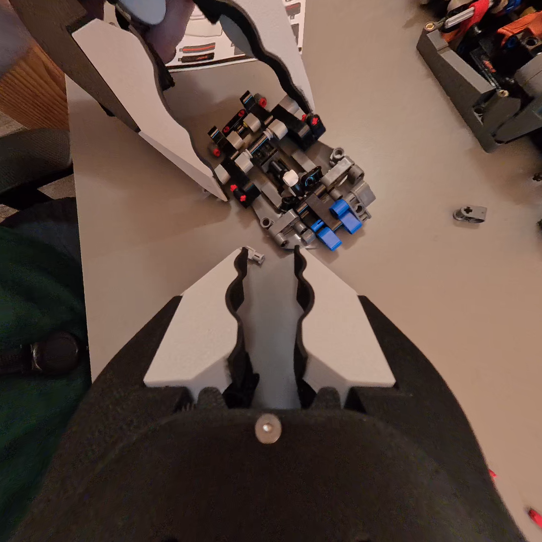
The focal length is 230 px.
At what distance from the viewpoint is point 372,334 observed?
7.7 cm

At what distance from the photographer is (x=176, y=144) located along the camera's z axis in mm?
135

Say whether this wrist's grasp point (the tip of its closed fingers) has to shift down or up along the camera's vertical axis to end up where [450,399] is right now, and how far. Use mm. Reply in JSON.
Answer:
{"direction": "down", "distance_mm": 48}

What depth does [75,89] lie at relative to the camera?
0.234 meters

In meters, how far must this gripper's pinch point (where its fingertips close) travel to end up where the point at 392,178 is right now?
0.099

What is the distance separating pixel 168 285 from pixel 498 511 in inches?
7.31

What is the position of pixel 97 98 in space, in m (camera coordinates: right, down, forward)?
(-0.087, -0.087, 0.114)

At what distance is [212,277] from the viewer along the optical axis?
0.103 meters

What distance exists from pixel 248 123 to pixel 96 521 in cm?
19.4

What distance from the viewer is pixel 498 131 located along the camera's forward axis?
0.455ft

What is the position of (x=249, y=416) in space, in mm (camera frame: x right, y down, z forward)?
(-5, 33, 51)

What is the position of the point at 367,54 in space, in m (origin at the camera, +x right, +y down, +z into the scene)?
(0.076, -0.170, 0.179)

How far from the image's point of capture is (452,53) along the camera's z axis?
0.505ft

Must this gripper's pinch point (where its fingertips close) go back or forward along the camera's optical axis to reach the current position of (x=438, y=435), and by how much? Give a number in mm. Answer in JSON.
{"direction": "back", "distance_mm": 100}

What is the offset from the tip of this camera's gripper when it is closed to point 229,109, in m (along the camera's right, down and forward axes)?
(-0.036, -0.124, 0.042)

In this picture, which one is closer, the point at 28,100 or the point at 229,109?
the point at 229,109

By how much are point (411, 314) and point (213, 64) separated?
264mm

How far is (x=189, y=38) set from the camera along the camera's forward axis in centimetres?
21.5

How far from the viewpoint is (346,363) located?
2.65 inches

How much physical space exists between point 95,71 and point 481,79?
22.0cm

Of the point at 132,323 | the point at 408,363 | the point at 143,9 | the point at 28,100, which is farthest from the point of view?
the point at 28,100

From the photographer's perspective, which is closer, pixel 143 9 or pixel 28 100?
pixel 143 9

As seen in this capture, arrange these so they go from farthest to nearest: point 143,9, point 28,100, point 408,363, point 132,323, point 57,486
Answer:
point 28,100, point 132,323, point 143,9, point 408,363, point 57,486

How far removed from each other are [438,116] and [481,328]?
5.72 inches

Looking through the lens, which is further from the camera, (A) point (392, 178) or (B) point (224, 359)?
(A) point (392, 178)

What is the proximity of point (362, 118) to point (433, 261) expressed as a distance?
11.7 cm

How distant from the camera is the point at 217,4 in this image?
0.115m
